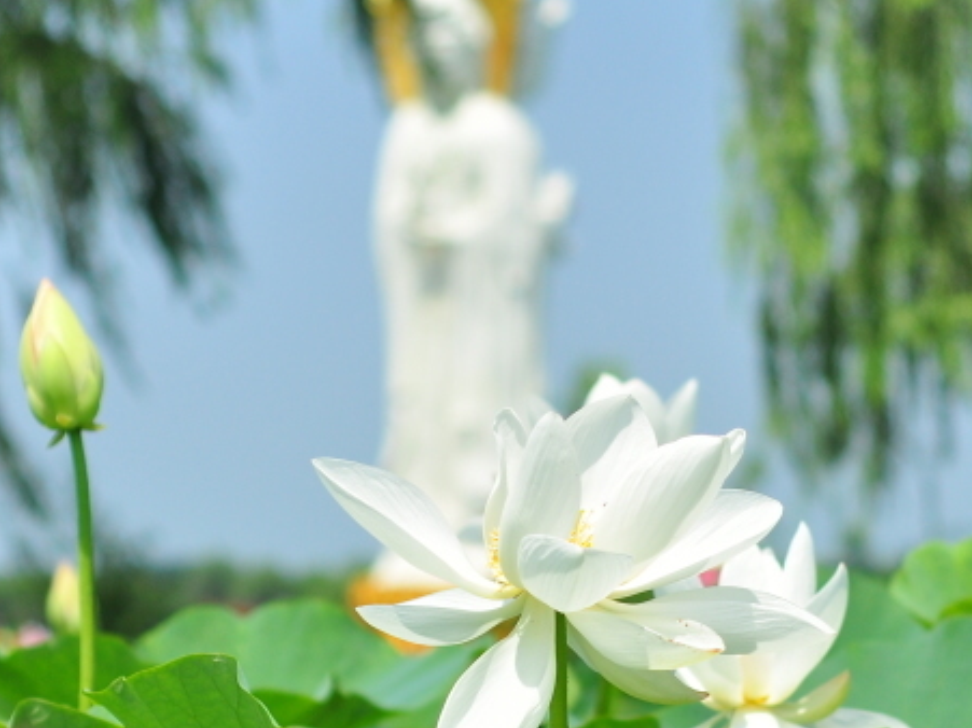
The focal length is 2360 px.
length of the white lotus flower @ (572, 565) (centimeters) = 19.1
